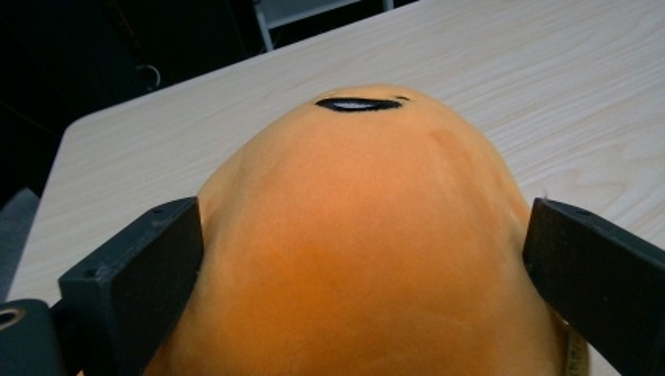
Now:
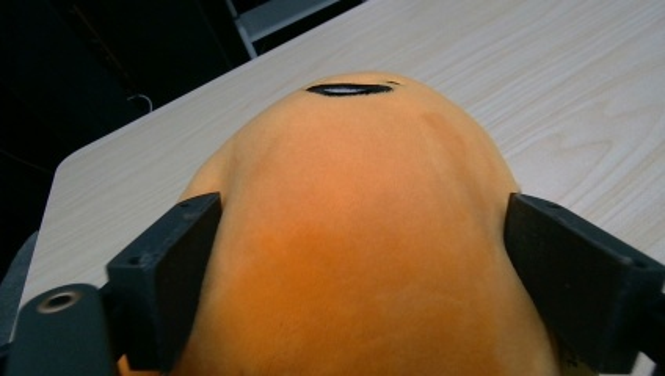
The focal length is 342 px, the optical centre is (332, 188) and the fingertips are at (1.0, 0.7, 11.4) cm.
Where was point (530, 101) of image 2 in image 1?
[550, 133]
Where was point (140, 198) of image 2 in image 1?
[151, 173]
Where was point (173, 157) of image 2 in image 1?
[187, 137]
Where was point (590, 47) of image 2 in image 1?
[614, 89]
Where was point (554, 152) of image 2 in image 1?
[569, 187]
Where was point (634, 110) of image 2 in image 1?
[651, 157]
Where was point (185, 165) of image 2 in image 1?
[200, 146]
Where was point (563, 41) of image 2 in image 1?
[588, 79]
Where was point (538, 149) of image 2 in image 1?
[554, 182]
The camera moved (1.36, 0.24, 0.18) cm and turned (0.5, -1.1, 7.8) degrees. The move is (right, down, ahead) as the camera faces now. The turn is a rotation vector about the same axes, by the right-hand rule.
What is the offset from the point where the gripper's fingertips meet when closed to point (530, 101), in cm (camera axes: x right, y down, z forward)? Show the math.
In image 1: (550, 133)
Lens distortion: small
Corrected for the turn = (550, 133) rotated by (-0.5, 1.1, -7.8) degrees = (550, 106)
Shift in x = 550 - 530 = 20 px
Pixels from centre = 550 - 332 = 218 px
Depth = (focal length * move right - pixels from centre * move ahead) / shift = (342 * 1.36 - 218 * 0.18) / 20 = (465.12 - 39.24) / 20 = 425.88 / 20 = 21.3 cm
Right of the camera: about 12.5 cm
Down from the camera: about -5.5 cm
From the fingertips = (right, down, depth) - fingertips = (12.5, -5.5, 21.3) - (1.0, 0.7, 11.4) = (11.5, -6.2, 9.9) cm
Would the fingertips close on that exact spot? no
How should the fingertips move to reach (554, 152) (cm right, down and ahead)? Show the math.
In image 1: (569, 187)
Lens distortion: small
Corrected for the turn = (569, 187) rotated by (-0.5, 1.1, -7.8) degrees = (577, 157)
Shift in x = 577 - 554 = 23 px
Pixels from centre = 577 - 332 = 245 px
Depth = (focal length * move right - pixels from centre * move ahead) / shift = (342 * 1.36 - 245 * 0.18) / 23 = (465.12 - 44.1) / 23 = 421.02 / 23 = 18.3 cm
Right of the camera = (x - centre x) * depth / focal length = (554 - 332) * 18.3 / 342 = 11.9 cm
Down from the camera = (y - centre y) * depth / focal length = (152 - 188) * 18.3 / 342 = -1.9 cm
From the fingertips = (right, down, depth) - fingertips = (11.9, -1.9, 18.3) - (1.0, 0.7, 11.4) = (10.9, -2.6, 6.9) cm
Would the fingertips close on that exact spot? no
